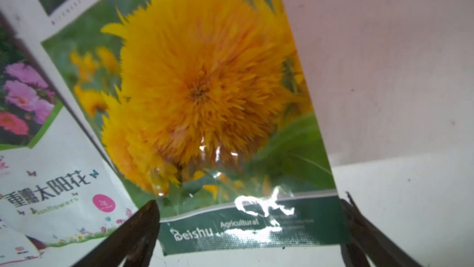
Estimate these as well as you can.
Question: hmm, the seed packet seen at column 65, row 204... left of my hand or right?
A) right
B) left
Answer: B) left

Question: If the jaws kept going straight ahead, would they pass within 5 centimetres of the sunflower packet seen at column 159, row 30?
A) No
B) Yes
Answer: A) No

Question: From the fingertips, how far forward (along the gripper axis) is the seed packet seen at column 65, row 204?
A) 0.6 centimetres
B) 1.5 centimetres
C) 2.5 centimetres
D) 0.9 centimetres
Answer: C) 2.5 centimetres

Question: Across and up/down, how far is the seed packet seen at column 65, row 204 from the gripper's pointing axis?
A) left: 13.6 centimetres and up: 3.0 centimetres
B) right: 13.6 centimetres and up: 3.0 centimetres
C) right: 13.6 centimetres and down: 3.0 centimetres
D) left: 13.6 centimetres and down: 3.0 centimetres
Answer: D) left: 13.6 centimetres and down: 3.0 centimetres

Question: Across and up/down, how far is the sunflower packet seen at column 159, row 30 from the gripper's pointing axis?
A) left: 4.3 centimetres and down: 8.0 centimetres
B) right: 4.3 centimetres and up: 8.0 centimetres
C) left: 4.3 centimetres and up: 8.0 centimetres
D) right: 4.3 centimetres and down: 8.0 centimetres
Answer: C) left: 4.3 centimetres and up: 8.0 centimetres

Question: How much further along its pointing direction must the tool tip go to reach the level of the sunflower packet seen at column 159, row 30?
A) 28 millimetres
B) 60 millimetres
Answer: A) 28 millimetres

